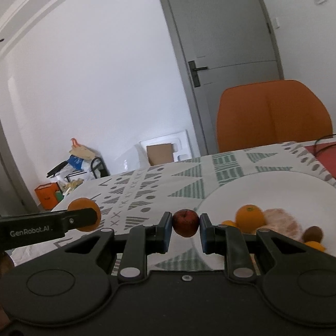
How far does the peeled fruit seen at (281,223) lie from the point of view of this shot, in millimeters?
198 mm.
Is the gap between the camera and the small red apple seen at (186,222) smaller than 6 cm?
No.
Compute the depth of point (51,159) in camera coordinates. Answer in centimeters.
212.4 cm.
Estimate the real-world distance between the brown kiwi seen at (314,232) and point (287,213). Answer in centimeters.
7.0 cm.
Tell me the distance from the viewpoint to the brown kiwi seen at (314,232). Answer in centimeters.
15.8 cm.
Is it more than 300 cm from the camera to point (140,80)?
No.
